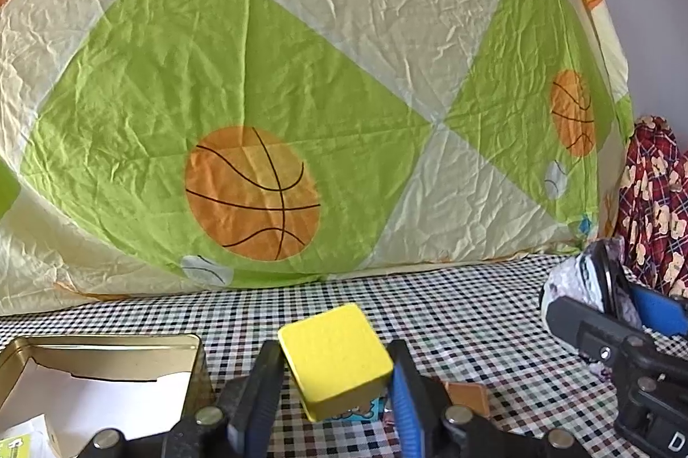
Which is closest to the camera between the basketball-print sheet at (x=164, y=82) and the yellow block at (x=341, y=366)? Tell me briefly.
=> The yellow block is nearer.
need width of the yellow block at (x=341, y=366)
Answer in m. A rough figure will do. Tell me briefly.
=> My estimate is 0.03 m.
Q: distance between the basketball-print sheet at (x=164, y=82) and the yellow block at (x=341, y=366) (m)? A rough figure will do. Tell me briefly.
=> Looks like 0.36 m.
